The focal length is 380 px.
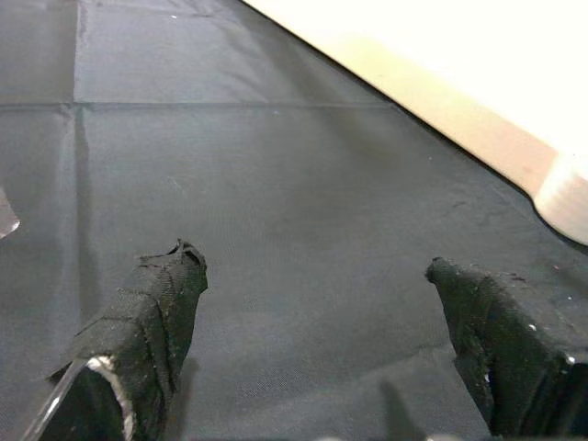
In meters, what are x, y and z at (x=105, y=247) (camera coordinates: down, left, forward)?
(0.011, 0.079, 0.152)

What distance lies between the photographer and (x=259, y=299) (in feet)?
0.500

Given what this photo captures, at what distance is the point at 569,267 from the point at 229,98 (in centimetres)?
23.5

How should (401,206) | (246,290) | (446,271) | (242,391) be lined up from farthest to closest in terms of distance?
(401,206) > (246,290) > (242,391) > (446,271)

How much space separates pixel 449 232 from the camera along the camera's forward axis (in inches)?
8.08

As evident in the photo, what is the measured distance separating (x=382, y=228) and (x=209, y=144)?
0.109 m

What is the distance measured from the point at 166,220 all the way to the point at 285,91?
16.5 cm

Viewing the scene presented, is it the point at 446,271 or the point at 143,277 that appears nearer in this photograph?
the point at 143,277

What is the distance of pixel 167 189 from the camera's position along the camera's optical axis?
0.184m

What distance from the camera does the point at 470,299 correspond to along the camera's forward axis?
3.34 inches

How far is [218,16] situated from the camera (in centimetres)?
38.6

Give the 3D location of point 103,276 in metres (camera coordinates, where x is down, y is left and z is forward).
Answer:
(0.021, 0.075, 0.143)

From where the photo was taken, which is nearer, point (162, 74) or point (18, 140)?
point (18, 140)

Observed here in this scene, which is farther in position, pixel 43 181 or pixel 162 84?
pixel 162 84

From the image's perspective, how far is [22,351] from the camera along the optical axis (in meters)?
0.115

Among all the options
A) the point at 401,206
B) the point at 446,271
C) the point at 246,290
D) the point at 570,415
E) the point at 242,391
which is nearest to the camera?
the point at 570,415

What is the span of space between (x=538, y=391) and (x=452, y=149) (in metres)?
0.247

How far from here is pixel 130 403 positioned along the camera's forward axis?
64 mm

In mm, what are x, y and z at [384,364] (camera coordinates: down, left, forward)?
(54, -33, 141)

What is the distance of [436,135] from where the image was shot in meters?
0.297

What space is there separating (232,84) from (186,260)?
0.729 feet

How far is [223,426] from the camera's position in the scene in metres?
0.115

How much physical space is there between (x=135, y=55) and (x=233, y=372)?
0.251 meters
